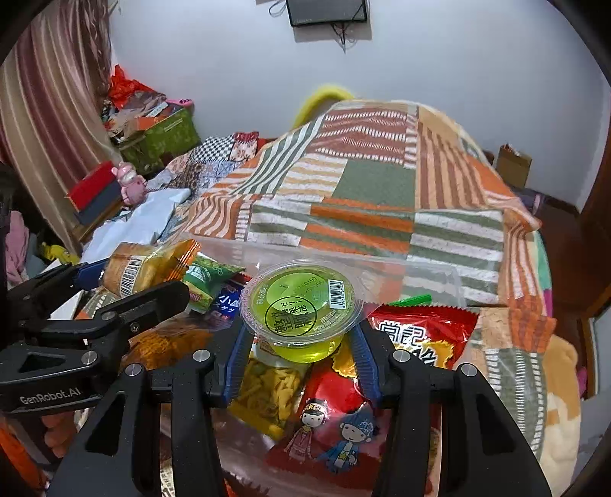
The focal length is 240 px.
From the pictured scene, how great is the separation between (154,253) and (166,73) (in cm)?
187.7

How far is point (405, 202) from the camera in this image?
277mm

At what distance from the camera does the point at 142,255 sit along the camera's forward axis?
115mm

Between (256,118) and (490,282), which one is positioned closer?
(490,282)

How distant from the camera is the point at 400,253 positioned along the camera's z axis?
0.237 metres

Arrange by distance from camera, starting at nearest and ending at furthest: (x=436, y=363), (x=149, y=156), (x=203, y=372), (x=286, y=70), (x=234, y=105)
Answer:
(x=203, y=372) < (x=436, y=363) < (x=286, y=70) < (x=149, y=156) < (x=234, y=105)

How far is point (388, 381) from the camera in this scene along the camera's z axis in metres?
0.066

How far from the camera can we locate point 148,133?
1.060 m

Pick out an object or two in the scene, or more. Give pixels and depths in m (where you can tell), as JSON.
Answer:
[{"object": "green carton", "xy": [164, 137], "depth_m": 1.188}, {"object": "clear plastic storage box", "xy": [420, 268]}, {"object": "green packet", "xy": [206, 275], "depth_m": 0.176}, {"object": "printed film lid", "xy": [302, 306]}]

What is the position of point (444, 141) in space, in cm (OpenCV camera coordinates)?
(30.1, -23.3, 38.0)

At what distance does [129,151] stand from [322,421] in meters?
1.735

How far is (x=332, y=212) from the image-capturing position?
26.6 cm

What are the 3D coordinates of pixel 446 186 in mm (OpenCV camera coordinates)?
(216, -98, 287)

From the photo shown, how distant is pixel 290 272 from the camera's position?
115 mm

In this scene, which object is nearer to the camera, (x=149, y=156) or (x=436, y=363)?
(x=436, y=363)

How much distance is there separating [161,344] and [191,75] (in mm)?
1756

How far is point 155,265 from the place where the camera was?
0.111m

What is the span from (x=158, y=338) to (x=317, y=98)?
4.587ft
